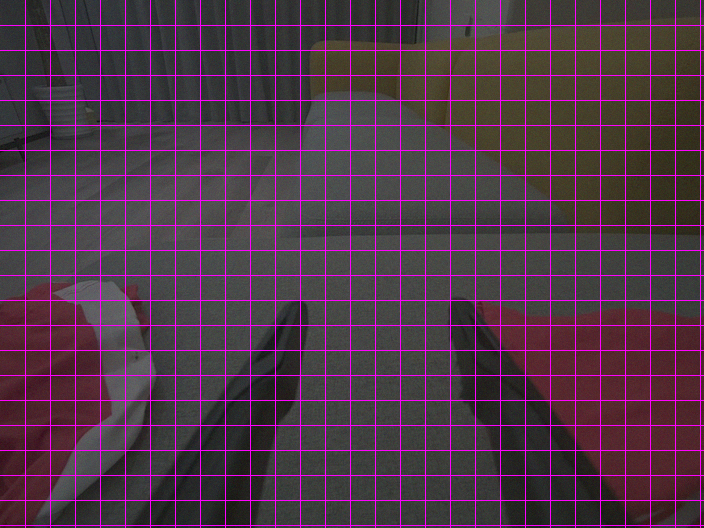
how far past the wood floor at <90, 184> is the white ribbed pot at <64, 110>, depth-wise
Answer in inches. 35.2
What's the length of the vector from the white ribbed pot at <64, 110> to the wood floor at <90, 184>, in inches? 56.2
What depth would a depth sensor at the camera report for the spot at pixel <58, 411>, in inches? 8.5
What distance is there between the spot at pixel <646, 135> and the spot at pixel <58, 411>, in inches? 32.2
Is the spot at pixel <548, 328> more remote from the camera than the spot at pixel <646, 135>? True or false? False
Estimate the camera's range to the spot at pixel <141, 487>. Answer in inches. 7.8
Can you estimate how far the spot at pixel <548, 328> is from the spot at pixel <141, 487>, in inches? 11.0
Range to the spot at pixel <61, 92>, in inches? 106.9
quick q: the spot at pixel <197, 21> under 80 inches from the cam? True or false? False
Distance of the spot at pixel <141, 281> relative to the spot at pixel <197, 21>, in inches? 146.5
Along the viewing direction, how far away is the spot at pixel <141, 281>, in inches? 15.3
